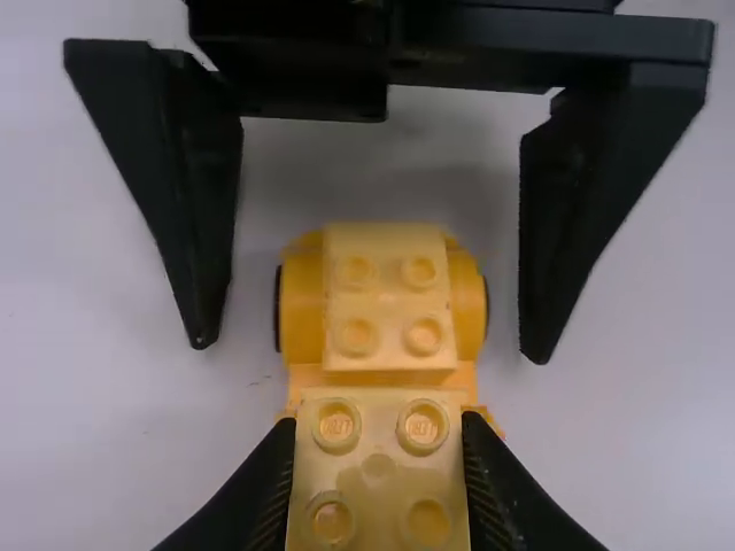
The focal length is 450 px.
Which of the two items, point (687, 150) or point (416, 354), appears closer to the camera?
point (416, 354)

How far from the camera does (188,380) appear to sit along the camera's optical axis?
0.14 meters

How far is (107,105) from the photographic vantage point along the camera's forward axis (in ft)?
0.32

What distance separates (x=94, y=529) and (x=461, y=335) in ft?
0.37

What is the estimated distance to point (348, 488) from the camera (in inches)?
3.38

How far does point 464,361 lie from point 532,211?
51mm

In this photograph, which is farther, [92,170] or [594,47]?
[92,170]

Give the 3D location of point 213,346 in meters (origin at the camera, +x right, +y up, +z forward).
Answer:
(-0.053, -0.021, 0.143)

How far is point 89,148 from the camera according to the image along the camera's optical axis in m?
0.17

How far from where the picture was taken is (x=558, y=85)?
0.12 m

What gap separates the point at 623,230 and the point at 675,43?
0.309 ft

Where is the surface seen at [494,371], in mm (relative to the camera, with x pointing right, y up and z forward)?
(39, -30, 148)

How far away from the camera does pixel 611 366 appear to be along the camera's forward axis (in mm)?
153

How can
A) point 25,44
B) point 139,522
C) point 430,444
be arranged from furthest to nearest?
point 25,44, point 139,522, point 430,444

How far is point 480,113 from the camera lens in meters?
0.19

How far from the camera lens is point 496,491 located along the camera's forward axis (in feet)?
0.21

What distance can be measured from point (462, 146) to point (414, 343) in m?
0.11
